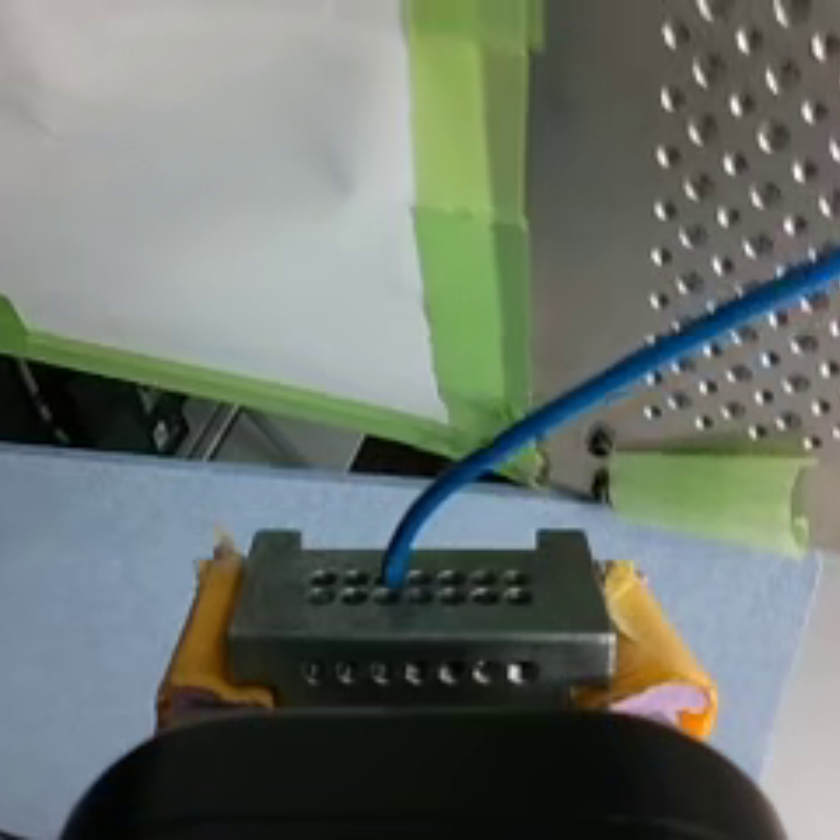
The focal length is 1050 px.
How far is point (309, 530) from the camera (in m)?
0.526
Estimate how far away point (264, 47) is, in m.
0.358
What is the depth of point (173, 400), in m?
1.071
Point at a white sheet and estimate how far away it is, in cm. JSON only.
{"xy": [176, 131], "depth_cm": 40.9}
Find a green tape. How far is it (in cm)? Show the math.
Pixel: (708, 495)
Edges: (609, 498), (791, 505)
Span in pixels = √((791 - 609)² + (505 - 498)²) = 182 px
True span ≈ 7.6 cm
Depth = focal length × true span / span in pixels = 1050 × 7.6 / 182 = 43.8 cm
